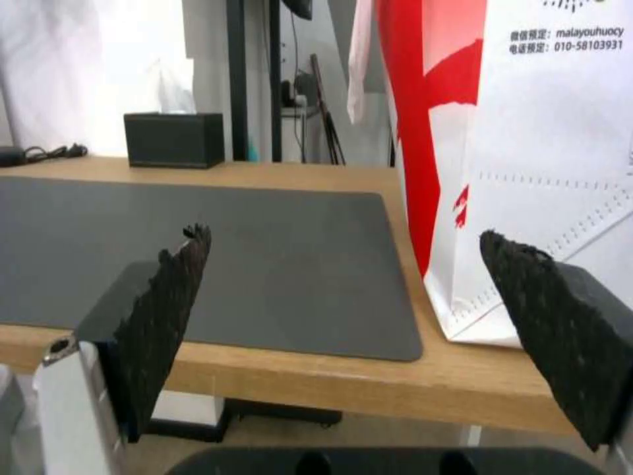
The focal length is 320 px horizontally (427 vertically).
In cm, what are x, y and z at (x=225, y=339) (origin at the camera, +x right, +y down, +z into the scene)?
(-7.7, 6.1, 26.4)

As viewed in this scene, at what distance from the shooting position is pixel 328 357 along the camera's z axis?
0.25m

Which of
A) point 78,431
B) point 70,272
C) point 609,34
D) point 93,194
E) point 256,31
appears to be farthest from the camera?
point 256,31

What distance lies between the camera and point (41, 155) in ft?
2.67

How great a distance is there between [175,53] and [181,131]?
0.671 ft

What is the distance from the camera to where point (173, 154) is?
76.7 cm

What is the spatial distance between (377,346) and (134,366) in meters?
0.20

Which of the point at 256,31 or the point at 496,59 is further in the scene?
the point at 256,31

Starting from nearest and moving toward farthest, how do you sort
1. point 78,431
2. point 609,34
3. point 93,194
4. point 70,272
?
point 78,431 → point 609,34 → point 70,272 → point 93,194

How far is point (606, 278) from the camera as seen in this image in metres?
0.21

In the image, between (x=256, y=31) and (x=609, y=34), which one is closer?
(x=609, y=34)

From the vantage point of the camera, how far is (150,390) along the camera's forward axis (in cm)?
8.5

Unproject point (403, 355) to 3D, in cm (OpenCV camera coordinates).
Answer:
(6.4, 6.5, 24.6)

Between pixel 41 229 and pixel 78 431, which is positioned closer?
pixel 78 431

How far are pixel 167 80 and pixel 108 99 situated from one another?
234 mm

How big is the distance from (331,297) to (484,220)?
152 millimetres

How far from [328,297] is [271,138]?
1332 millimetres

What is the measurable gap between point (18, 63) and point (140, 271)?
117.2cm

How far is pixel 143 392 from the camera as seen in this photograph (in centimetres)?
8.2

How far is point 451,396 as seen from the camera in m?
0.22

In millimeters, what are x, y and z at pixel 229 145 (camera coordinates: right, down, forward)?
(-299, -239, 1066)

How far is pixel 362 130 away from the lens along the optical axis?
2.97 meters

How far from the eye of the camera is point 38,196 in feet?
1.85
